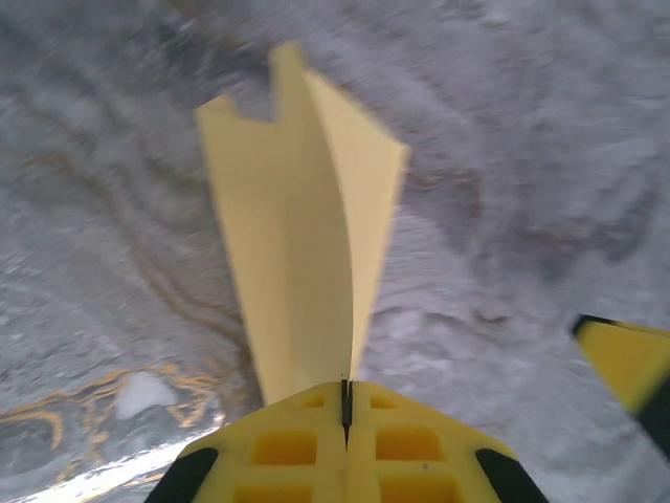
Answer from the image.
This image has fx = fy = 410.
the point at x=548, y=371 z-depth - 31.1 cm
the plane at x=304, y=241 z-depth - 17.0 cm
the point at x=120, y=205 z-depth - 14.9 cm
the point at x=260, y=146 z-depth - 17.1 cm
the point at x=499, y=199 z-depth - 26.1 cm
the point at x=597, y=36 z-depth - 30.2 cm
